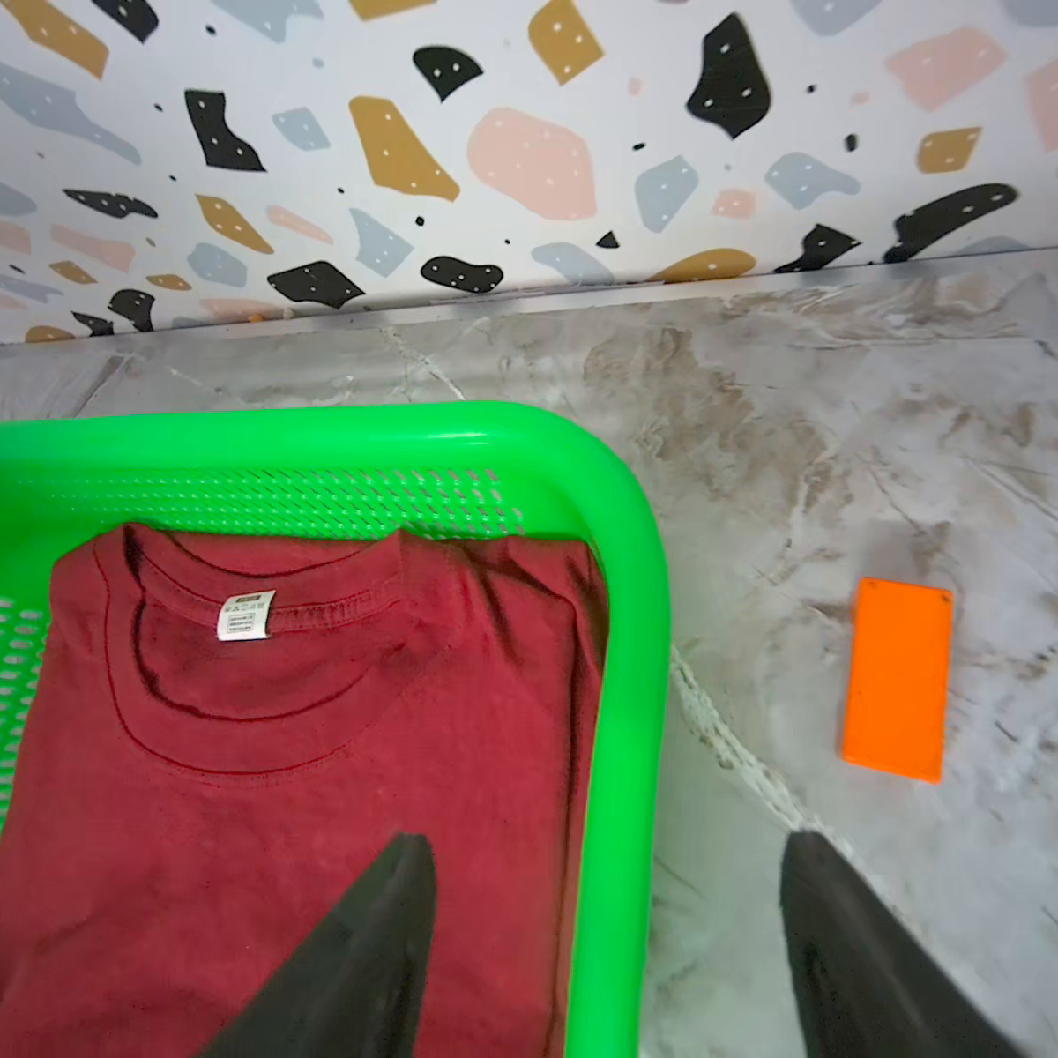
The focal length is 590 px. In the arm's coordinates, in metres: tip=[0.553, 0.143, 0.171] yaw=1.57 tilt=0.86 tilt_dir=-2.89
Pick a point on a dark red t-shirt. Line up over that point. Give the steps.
Dark red t-shirt: at (226, 773)
Spot straight below the gripper: (722, 806)
Error right in the image ≈ -0.195 m
Error up in the image ≈ 0.010 m
Image right, in the arm's axes = (cos(yaw), sin(yaw)) = (cos(1.57), sin(1.57)) = (0.001, 1.000)
Image up, in the arm's axes = (-sin(yaw), cos(yaw)) = (-1.000, 0.001)
Move = error right * image right + error up * image up = -0.195 * (0.001, 1.000) + 0.010 * (-1.000, 0.001) = (-0.010, -0.195) m
New position = tip + move = (0.553, 0.143) + (-0.010, -0.195) = (0.543, -0.052) m
Distance to move = sqrt((-0.010)^2 + (-0.195)^2) = 0.195 m
Lined up already (within 0.02 m)? 0.195 >= 0.02, so no
